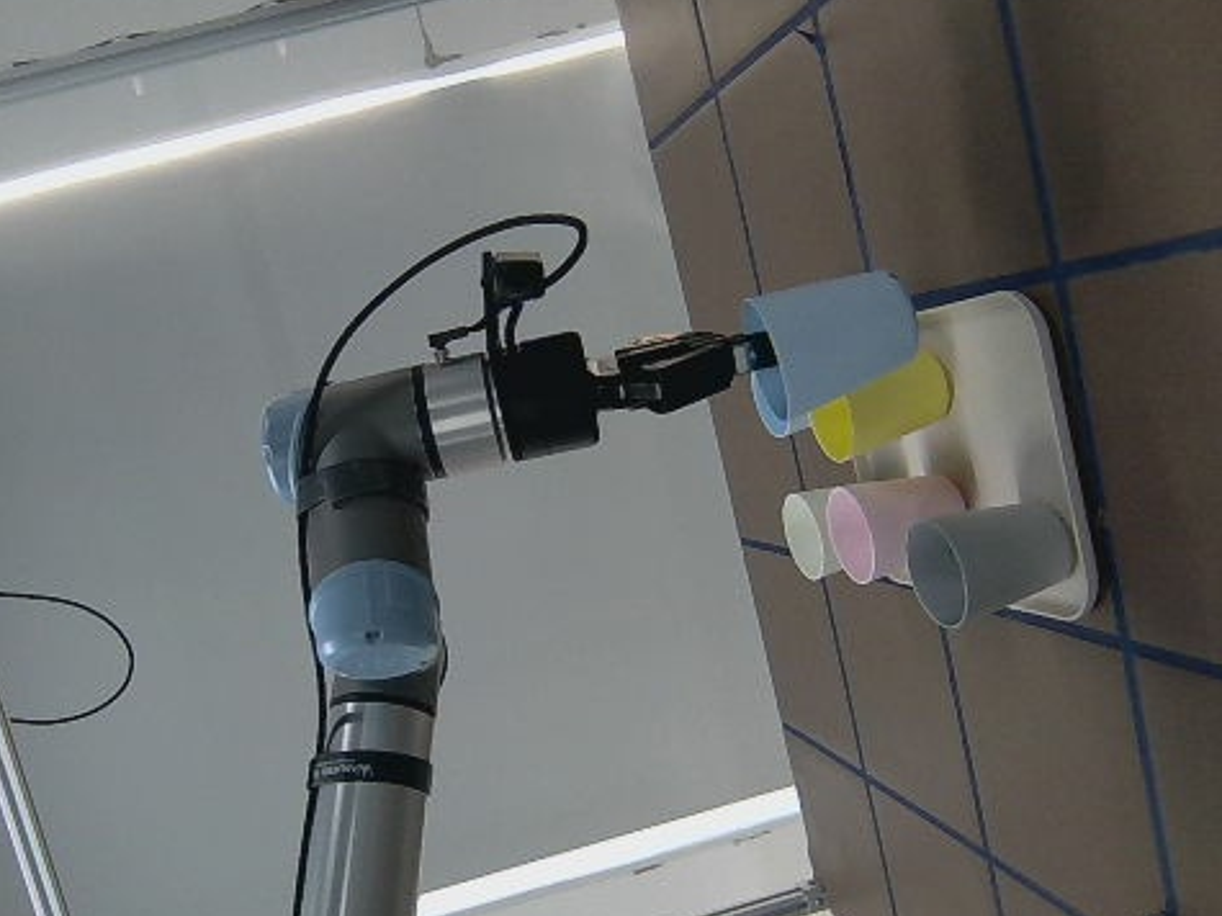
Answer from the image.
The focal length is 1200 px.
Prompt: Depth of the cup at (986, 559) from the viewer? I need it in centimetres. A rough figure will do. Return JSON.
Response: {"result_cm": 76}

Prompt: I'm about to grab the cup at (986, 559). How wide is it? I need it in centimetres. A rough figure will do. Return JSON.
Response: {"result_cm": 6}

